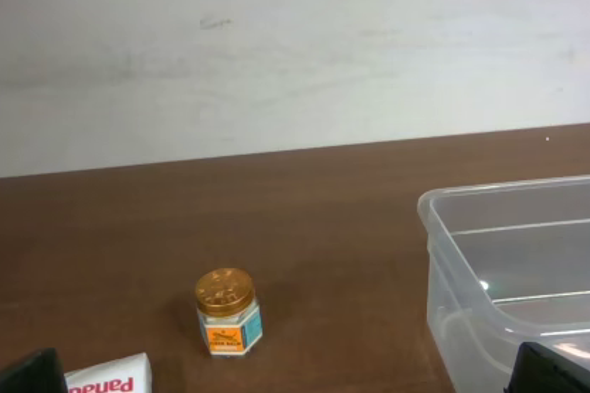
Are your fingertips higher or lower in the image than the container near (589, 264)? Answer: Lower.
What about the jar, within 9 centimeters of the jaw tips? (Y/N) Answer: N.
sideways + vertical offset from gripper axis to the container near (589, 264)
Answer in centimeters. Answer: Right 21 centimeters / down 11 centimeters.
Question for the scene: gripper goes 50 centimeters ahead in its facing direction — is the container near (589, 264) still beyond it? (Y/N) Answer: N.
